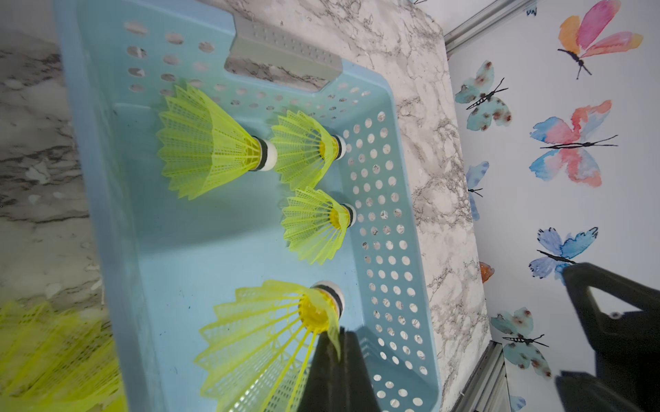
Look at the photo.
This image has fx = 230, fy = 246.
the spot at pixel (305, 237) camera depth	22 centimetres.
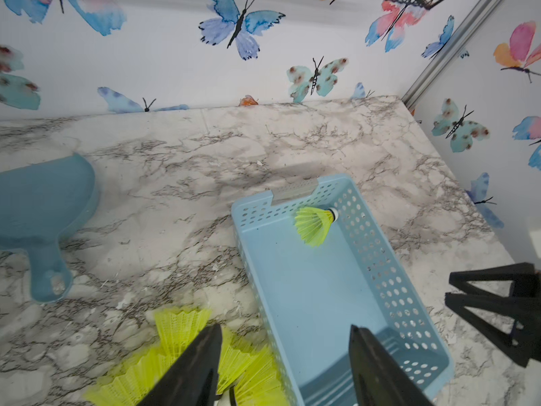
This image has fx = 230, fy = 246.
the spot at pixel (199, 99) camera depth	46 centimetres.
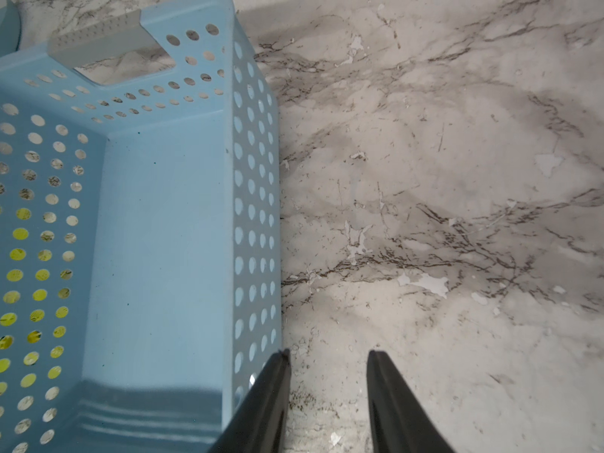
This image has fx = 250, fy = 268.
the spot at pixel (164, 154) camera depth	25 centimetres.
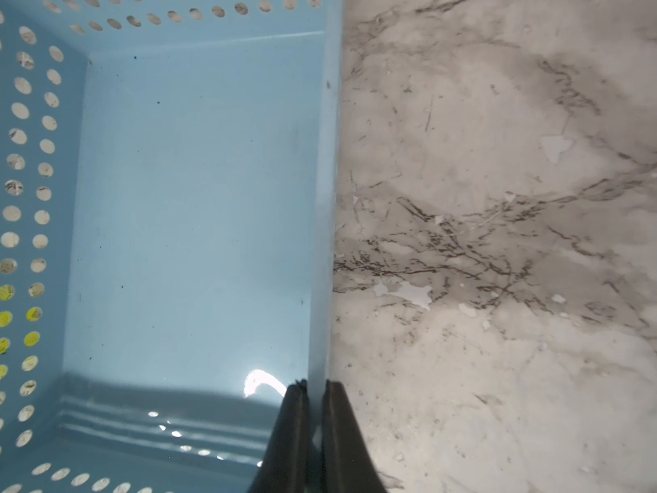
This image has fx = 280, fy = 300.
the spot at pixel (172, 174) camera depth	18 centimetres.
